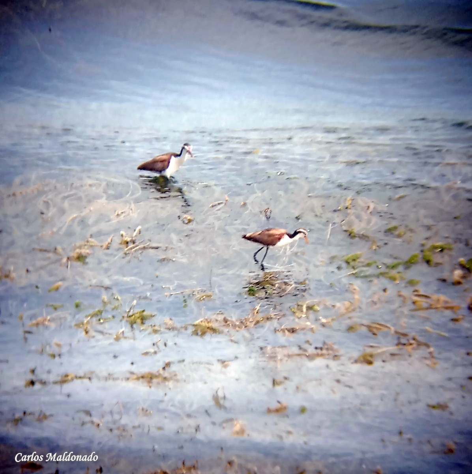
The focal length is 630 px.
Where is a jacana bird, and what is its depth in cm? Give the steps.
Position in the image: (274, 239)
Edges: (242, 237), (308, 233)
Apparent size = √((308 - 242)² + (237 - 233)²) = 66 px
Real size ≈ 20.0 cm
Distance from the camera = focal length · real size / apparent size = 630 · 20.0 / 66 = 190.9 cm
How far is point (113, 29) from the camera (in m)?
1.986
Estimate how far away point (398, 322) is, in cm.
190.4
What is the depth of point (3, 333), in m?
1.922
